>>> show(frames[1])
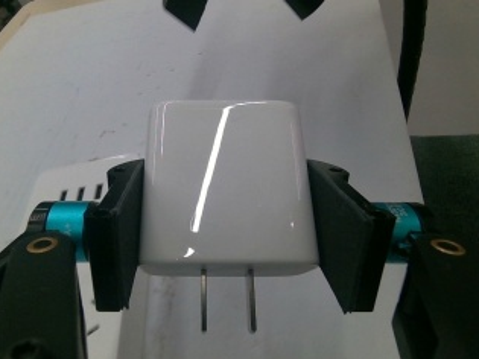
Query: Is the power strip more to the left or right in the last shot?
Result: left
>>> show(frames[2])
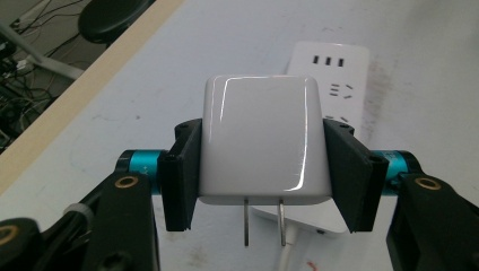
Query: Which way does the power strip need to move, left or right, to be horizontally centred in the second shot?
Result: left
